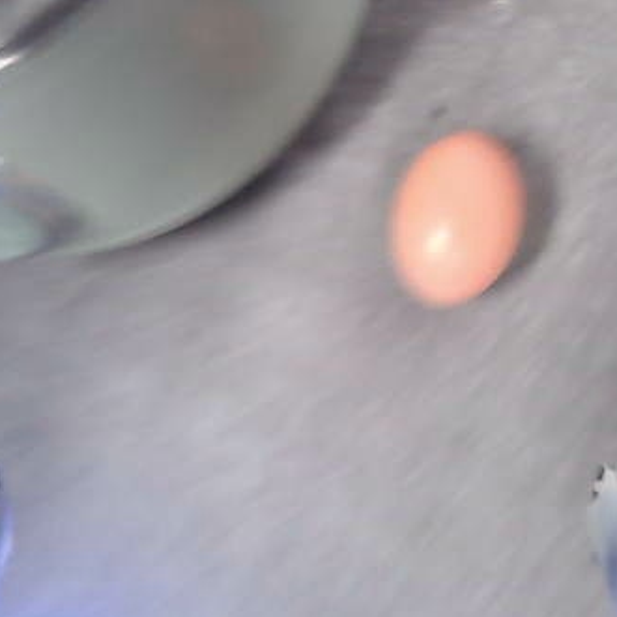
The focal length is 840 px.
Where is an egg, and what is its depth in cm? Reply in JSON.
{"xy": [457, 229], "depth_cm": 27.5}
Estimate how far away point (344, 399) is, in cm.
31.0
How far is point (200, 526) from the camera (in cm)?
31.7
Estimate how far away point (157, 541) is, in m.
0.321
